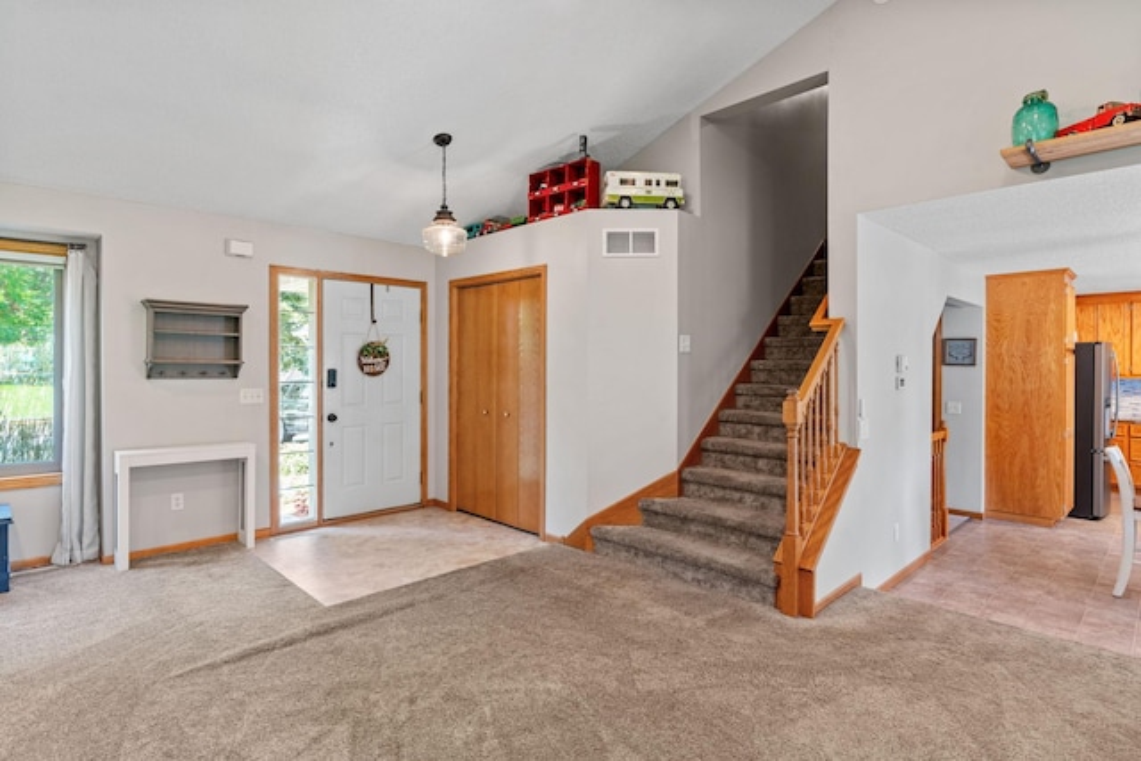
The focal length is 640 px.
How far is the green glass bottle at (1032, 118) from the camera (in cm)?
276.8
